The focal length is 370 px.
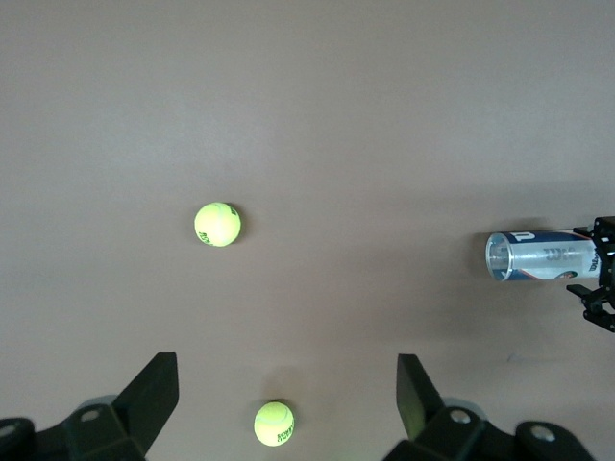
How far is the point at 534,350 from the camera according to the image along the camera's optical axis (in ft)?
2.105

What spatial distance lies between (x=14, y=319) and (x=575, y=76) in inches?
39.43

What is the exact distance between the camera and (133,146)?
589mm

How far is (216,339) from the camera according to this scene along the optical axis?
2.126ft

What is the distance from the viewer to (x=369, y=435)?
67.8 cm

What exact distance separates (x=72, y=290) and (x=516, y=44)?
817 millimetres

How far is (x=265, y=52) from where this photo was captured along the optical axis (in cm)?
56.1

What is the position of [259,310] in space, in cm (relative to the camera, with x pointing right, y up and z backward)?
(-8.6, -13.0, -63.7)

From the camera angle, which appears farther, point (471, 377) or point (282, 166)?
point (471, 377)

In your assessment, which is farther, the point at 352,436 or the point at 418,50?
the point at 352,436

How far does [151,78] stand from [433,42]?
433 mm

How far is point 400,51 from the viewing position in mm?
557

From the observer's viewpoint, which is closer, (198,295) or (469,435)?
(469,435)

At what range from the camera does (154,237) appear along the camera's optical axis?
0.616m

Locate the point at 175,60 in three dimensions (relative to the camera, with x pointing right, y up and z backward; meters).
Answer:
(-0.206, 0.267, -0.565)

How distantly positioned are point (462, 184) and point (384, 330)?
0.275m

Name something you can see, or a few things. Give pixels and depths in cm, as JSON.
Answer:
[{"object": "can", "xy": [543, 256], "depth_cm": 53.7}]

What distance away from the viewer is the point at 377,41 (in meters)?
0.556
